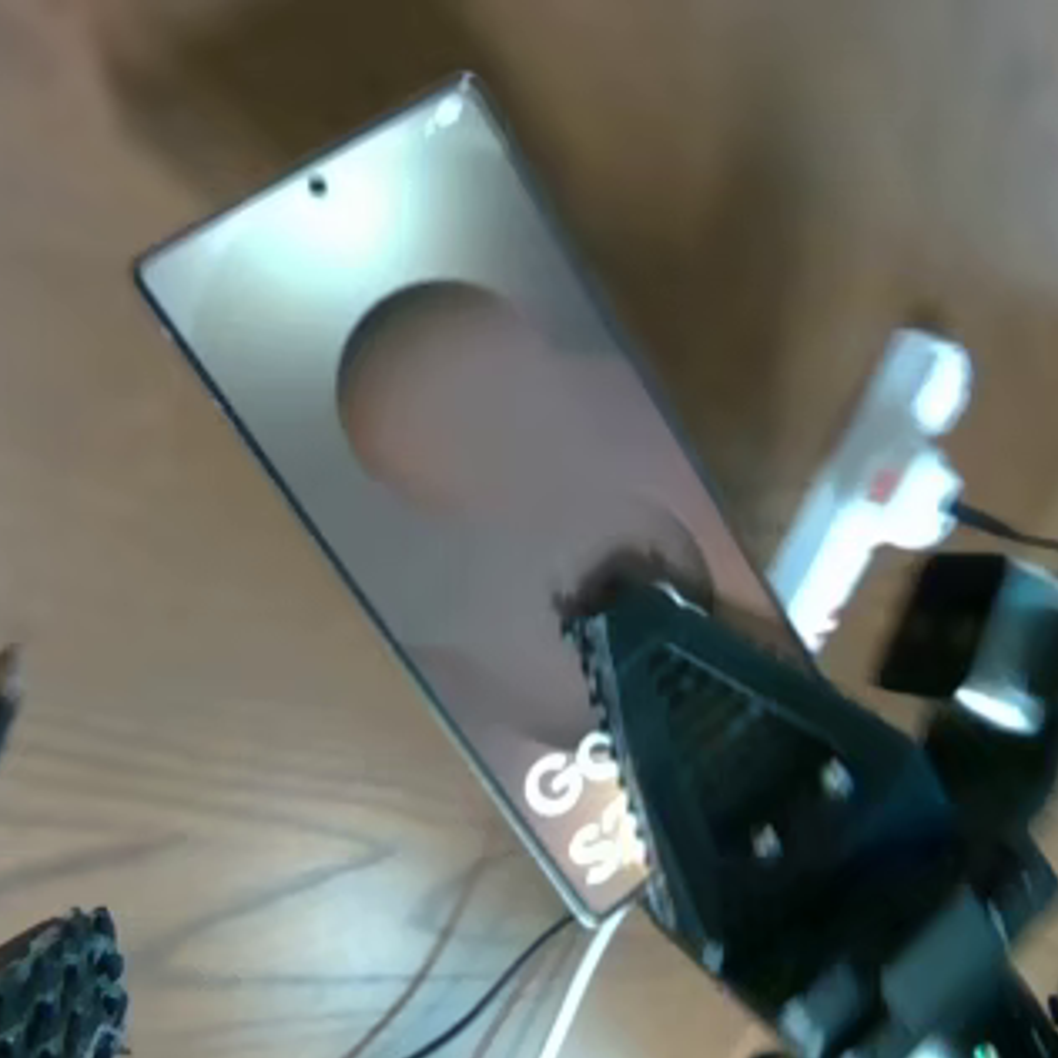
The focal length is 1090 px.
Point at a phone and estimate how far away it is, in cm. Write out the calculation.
Location: (383, 313)
Endpoints: (355, 598), (654, 399)
Apparent size = sqrt((654 - 355)^2 + (598 - 399)^2) = 359 px
Real size ≈ 7.4 cm
Distance = focal length * real size / apparent size = 1090 * 7.4 / 359 = 22.5 cm
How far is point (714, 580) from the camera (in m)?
0.240
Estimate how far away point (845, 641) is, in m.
0.705
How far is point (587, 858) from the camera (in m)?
0.239
